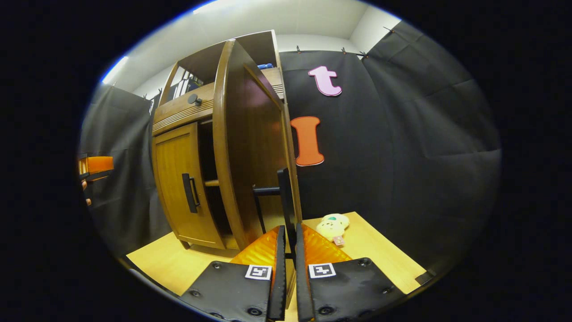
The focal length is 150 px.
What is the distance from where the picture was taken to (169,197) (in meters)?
0.42

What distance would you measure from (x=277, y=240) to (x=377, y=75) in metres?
1.14

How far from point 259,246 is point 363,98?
1.01m

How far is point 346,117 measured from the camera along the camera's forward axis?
2.638ft

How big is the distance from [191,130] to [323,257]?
48.9 centimetres

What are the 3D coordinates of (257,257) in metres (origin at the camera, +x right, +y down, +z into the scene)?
(-0.021, 0.074, 0.080)

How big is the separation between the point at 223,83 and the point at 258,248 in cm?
17.1

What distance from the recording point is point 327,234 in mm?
660

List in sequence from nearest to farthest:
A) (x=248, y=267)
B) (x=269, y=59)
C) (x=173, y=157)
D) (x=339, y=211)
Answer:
(x=248, y=267) < (x=173, y=157) < (x=269, y=59) < (x=339, y=211)

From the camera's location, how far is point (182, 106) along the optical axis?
354 millimetres

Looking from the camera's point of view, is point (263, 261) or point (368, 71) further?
point (368, 71)

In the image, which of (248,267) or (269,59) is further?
(269,59)

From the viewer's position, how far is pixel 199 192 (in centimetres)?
41.1

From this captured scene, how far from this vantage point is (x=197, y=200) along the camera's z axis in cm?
41.2

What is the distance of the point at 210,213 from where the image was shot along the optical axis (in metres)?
0.43

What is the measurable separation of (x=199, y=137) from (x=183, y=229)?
1.523 feet

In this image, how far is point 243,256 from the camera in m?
0.08

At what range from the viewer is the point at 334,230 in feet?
2.15

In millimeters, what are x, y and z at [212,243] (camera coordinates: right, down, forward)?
(-309, 370, 450)

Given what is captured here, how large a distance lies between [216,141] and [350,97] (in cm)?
92.9

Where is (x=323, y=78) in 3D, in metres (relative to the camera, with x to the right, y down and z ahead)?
(0.232, -0.618, 0.743)

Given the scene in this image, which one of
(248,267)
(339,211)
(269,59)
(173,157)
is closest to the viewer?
(248,267)
